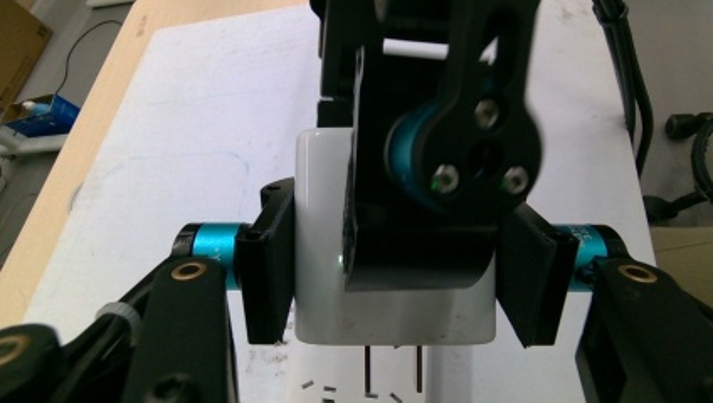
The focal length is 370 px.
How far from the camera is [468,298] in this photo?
84mm

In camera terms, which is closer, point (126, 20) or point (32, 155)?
point (126, 20)

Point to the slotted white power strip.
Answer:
(337, 392)

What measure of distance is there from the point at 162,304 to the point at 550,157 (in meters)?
0.274

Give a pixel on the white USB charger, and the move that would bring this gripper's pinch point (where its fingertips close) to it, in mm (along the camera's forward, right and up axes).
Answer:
(325, 252), offset (-33, -16, -4)

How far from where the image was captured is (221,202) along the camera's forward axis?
32.7 cm

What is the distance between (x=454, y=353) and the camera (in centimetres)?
23.0

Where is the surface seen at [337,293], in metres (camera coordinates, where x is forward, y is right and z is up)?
(0.082, -0.004, -0.020)

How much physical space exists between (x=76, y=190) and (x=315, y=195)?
0.439 metres

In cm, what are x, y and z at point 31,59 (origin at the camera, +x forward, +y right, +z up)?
(201.6, -180.9, 79.1)

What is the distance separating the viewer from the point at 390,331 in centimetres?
8.5

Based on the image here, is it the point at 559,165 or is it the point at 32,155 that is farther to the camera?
the point at 32,155

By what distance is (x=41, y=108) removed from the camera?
1.565 meters

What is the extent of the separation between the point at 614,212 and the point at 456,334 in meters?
0.215

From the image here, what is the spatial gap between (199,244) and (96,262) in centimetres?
33.6

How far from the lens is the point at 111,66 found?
481mm

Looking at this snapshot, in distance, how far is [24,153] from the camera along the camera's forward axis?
1735mm

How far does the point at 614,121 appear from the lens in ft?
0.867

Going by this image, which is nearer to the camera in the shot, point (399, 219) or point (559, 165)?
point (399, 219)
